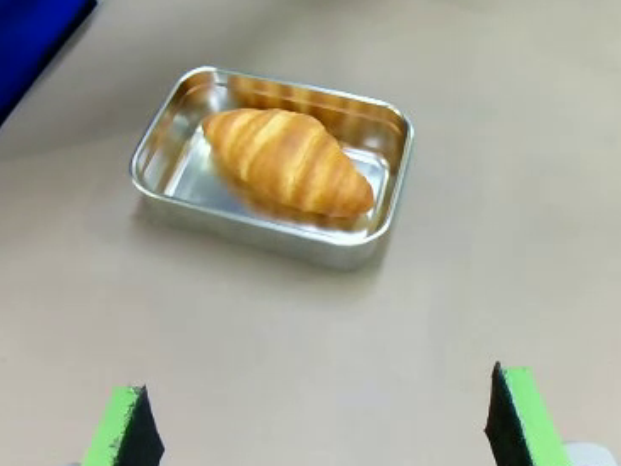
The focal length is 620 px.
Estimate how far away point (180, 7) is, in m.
0.59
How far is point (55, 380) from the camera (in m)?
0.39
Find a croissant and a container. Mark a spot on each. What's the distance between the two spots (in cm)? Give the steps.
Croissant: at (280, 153), depth ≈ 43.6 cm
Container: at (175, 148), depth ≈ 47.2 cm
Difference across the image ≈ 8.5 cm
Depth difference = 47.2 - 43.6 = 3.6 cm
Straight-line distance = √(difference across the image² + depth difference²) = √(8.5² + 3.6²) = 9.2 cm
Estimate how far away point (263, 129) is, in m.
0.45
